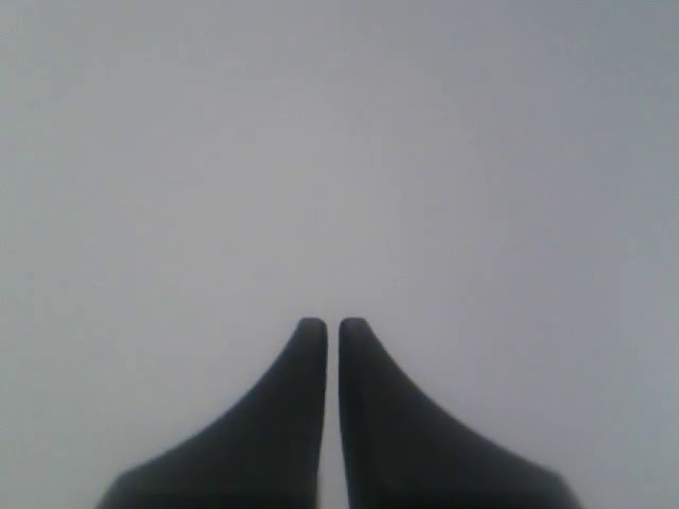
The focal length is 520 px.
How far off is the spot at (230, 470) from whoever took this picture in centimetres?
5.6 cm.
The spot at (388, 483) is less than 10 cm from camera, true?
Yes.
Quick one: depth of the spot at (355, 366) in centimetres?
9.2 cm.
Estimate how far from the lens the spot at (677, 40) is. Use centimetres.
25.7 cm.
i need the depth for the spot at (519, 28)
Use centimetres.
25.7 cm.
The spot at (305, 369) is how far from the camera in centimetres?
9.0 cm.
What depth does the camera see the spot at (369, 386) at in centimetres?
8.4 cm.
